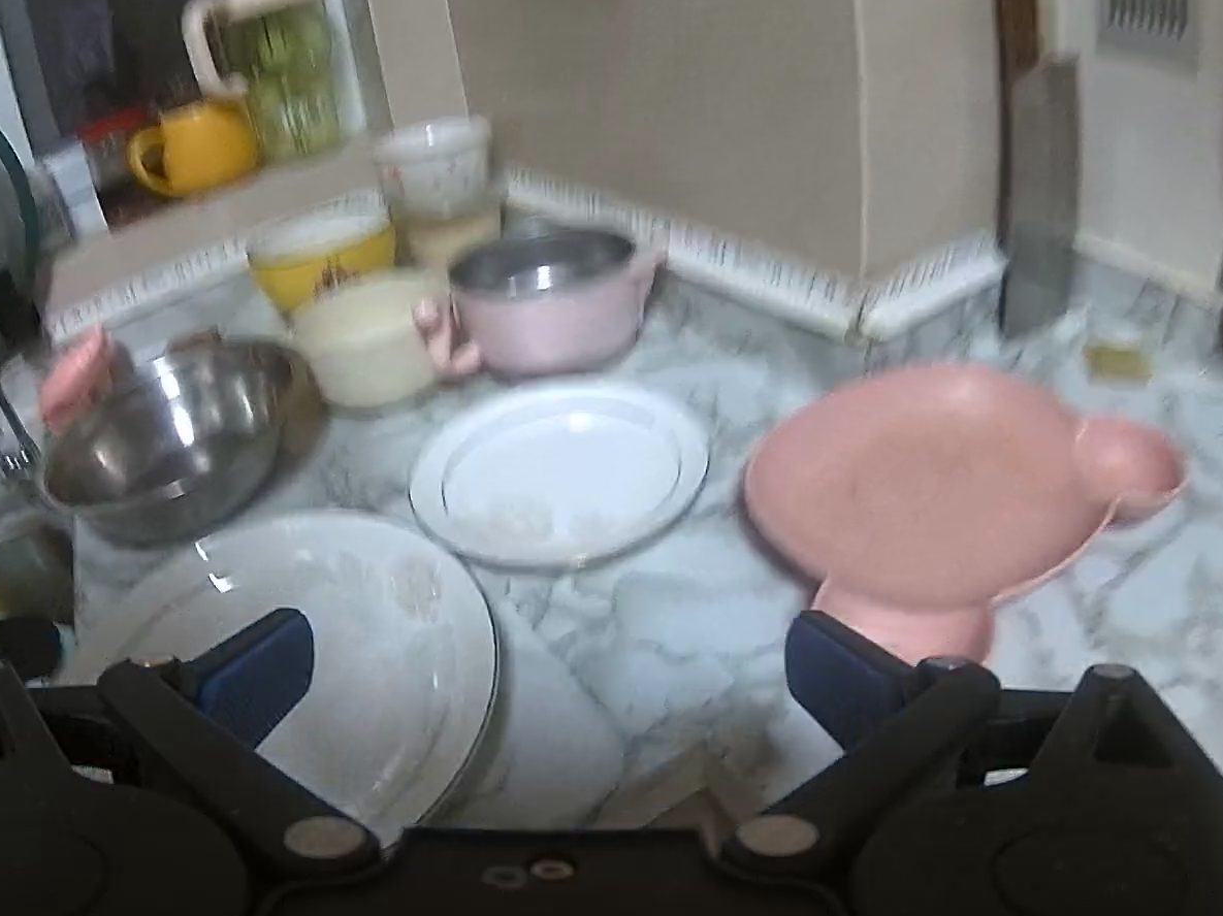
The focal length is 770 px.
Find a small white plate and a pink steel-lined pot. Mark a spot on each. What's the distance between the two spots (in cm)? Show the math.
Small white plate: at (560, 473), depth ~ 41.8 cm
Pink steel-lined pot: at (550, 314), depth ~ 44.9 cm
Difference across the image ~ 9.3 cm
Depth difference = 44.9 - 41.8 = 3.1 cm
Straight-line distance = sqrt(difference across the image**2 + depth difference**2) = sqrt(9.3**2 + 3.1**2) = 9.8 cm
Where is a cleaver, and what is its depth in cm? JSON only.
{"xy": [1035, 200], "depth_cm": 41.9}
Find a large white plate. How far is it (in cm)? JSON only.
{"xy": [344, 623], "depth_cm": 33.0}
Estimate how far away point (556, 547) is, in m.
0.36
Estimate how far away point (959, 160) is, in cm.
38.9
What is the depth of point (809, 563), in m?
0.30
